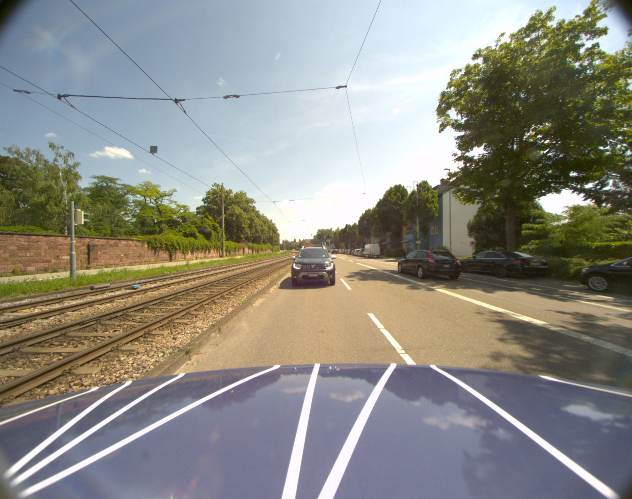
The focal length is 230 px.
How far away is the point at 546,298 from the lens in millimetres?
7218

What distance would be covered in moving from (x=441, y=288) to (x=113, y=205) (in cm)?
7398

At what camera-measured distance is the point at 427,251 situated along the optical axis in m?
31.1

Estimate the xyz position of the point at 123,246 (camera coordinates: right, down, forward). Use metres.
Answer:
(-14.33, -0.20, 16.91)

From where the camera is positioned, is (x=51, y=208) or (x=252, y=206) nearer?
(x=51, y=208)

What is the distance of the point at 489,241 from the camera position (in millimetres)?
20668

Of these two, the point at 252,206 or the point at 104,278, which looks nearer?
the point at 104,278

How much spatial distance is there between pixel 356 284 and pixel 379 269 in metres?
7.38

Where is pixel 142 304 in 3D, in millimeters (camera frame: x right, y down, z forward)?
(-5477, 1723, 7140)

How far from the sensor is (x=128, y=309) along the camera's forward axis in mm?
6510

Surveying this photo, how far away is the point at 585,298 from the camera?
7428 millimetres

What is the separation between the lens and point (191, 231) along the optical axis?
27173mm

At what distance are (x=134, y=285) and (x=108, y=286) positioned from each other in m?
1.08

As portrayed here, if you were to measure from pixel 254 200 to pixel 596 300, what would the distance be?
65.0 metres

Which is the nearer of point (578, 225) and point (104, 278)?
point (104, 278)

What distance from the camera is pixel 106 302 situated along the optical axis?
7.50 meters

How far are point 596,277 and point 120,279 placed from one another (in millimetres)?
18924

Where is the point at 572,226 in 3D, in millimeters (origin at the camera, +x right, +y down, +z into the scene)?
(17208, -1555, 14990)

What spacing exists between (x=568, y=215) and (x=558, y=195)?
3.10m

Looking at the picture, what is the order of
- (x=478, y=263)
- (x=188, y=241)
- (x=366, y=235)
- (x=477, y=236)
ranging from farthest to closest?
(x=366, y=235) → (x=188, y=241) → (x=477, y=236) → (x=478, y=263)

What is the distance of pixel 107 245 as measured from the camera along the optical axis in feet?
51.3

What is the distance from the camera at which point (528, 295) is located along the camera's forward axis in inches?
298

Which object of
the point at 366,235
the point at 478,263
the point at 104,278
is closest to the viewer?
the point at 478,263
